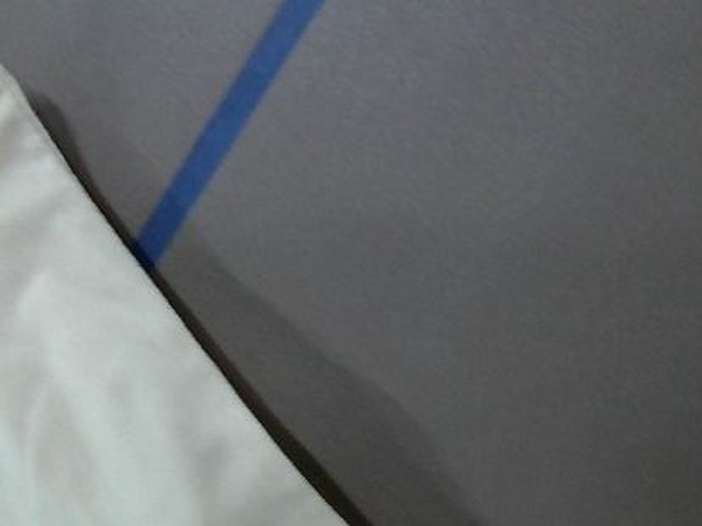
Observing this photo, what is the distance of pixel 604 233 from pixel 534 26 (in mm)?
49

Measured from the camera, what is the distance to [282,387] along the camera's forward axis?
0.196 metres

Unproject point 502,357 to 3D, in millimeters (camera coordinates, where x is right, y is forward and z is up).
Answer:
(34, 175, -21)

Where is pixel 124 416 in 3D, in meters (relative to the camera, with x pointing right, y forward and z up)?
(-0.057, 0.195, -0.039)

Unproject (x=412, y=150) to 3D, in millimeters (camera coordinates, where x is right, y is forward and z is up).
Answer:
(15, 187, 27)

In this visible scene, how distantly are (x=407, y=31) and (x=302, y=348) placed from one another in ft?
0.266

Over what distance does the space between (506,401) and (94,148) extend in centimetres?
13.5

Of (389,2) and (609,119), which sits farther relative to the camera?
(389,2)

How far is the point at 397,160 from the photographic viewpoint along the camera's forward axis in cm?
18.8

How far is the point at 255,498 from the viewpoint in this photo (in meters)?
0.182

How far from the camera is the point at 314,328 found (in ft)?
0.636

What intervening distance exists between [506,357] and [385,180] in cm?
5.0

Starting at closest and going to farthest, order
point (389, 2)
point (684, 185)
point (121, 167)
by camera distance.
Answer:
point (684, 185), point (389, 2), point (121, 167)

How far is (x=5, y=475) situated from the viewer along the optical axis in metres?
0.207

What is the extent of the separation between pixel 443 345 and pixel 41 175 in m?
0.120

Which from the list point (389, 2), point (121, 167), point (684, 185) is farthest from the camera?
point (121, 167)

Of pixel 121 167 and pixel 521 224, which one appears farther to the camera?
pixel 121 167

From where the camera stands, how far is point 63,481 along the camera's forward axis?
0.200 m

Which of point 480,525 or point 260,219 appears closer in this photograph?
point 480,525

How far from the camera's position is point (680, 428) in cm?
16.0

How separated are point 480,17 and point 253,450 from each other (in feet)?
0.372

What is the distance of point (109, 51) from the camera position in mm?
224

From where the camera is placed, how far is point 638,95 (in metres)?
0.168
